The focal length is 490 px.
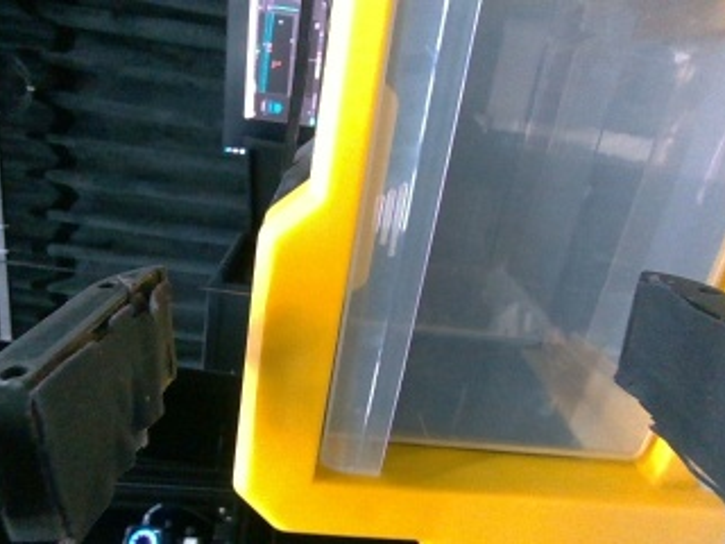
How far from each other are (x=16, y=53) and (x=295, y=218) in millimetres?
2246

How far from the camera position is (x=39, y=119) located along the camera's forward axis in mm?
1824

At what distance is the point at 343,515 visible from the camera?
10.8 cm

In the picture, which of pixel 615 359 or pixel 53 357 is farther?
pixel 615 359

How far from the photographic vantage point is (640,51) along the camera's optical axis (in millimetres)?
95

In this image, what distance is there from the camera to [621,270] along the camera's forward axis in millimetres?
103

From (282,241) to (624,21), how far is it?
0.251ft

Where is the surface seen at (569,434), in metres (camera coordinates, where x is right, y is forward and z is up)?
(0.051, 0.121, -0.040)

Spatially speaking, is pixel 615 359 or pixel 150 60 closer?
pixel 615 359

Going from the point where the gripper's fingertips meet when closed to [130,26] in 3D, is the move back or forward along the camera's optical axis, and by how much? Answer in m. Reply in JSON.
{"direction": "forward", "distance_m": 1.688}

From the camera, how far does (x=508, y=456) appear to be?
0.12m

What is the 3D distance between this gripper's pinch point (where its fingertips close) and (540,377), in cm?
3.9

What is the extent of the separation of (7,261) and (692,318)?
237.2 cm

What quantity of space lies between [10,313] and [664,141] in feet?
8.01

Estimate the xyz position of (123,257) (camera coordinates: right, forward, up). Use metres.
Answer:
(-0.989, 2.008, 0.061)

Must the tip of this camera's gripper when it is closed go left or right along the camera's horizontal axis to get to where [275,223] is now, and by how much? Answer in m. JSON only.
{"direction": "left", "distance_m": 0.022}

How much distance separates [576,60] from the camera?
95 mm

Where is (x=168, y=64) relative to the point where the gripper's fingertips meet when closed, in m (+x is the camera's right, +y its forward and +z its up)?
(-0.749, 1.745, 0.801)

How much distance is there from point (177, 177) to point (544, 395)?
6.716 ft

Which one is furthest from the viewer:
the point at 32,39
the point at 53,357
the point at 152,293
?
the point at 32,39

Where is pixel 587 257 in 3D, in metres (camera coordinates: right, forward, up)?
(0.049, 0.108, 0.003)

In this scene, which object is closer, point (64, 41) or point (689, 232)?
point (689, 232)

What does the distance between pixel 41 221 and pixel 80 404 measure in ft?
7.33

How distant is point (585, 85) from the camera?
0.10m

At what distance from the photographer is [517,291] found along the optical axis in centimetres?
10.9

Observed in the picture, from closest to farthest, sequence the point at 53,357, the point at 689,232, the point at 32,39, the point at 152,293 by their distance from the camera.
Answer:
the point at 53,357
the point at 152,293
the point at 689,232
the point at 32,39

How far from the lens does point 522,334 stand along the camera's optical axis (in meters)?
0.11
